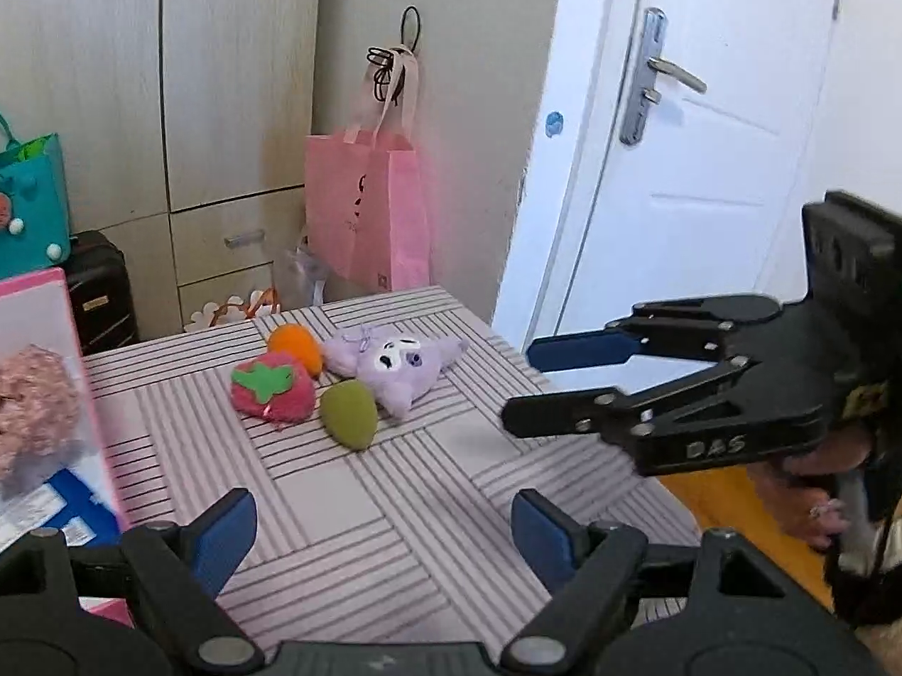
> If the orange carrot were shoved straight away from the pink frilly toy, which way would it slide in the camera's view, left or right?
Right.
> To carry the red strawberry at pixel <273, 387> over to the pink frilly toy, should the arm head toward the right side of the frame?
No.
